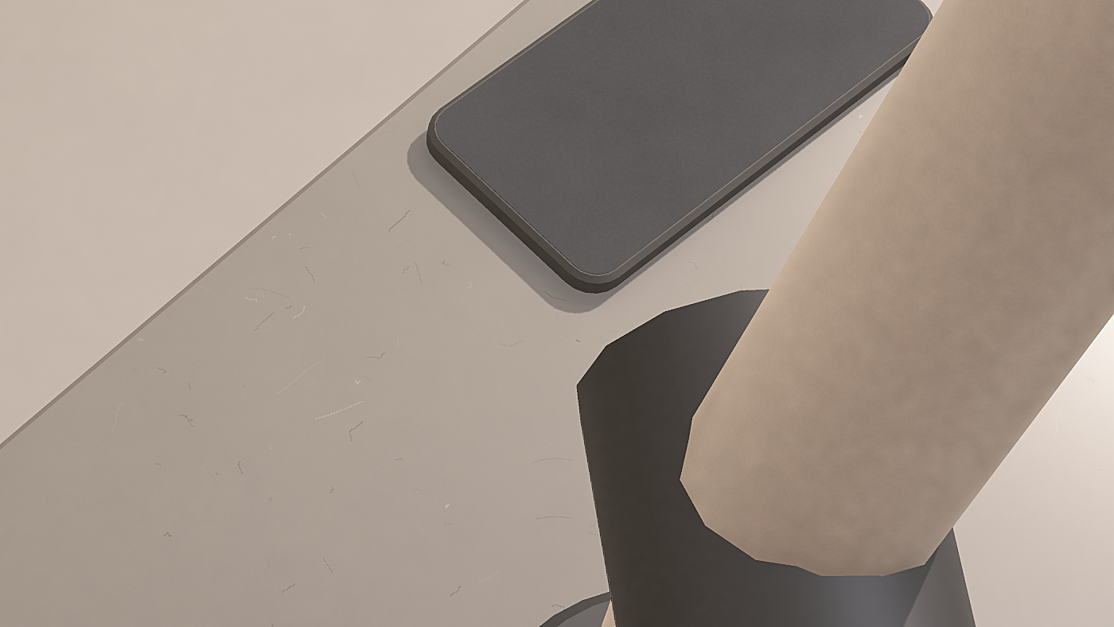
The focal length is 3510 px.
The photo places the phone located at (658, 117) at a depth of 97.8 cm.
The distance between the lens and the surface at (963, 394) is 64.9 cm.
When the surface at (504, 9) and the surface at (862, 83) are compared by camera distance, the farther is the surface at (504, 9).
From the look of it, the surface at (832, 17) is 100.7 cm from the camera.
From the look of it, the surface at (586, 440) is 75.6 cm from the camera.
From the surface at (504, 9) to the phone located at (658, 117) it is 102.5 cm.
distance from the surface at (314, 496) to the surface at (118, 38) is roughly 107.1 cm
